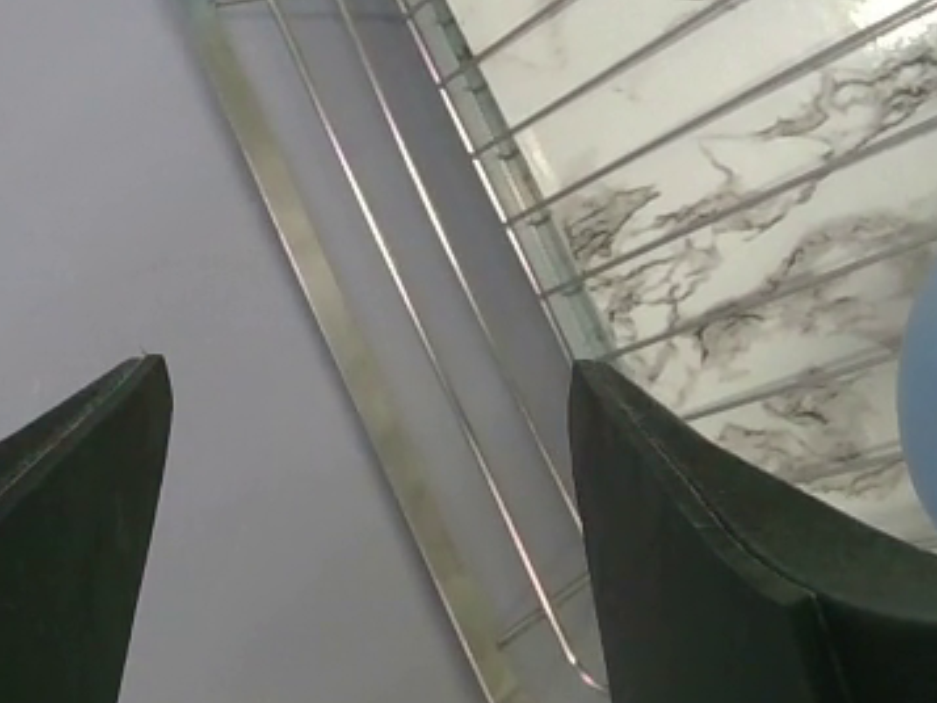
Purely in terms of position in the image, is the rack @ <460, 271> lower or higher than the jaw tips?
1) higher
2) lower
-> 1
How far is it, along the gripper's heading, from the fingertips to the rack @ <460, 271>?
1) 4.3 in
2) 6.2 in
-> 2
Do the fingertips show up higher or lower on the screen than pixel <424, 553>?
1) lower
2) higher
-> 2
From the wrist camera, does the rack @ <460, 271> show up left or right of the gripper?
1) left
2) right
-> 2
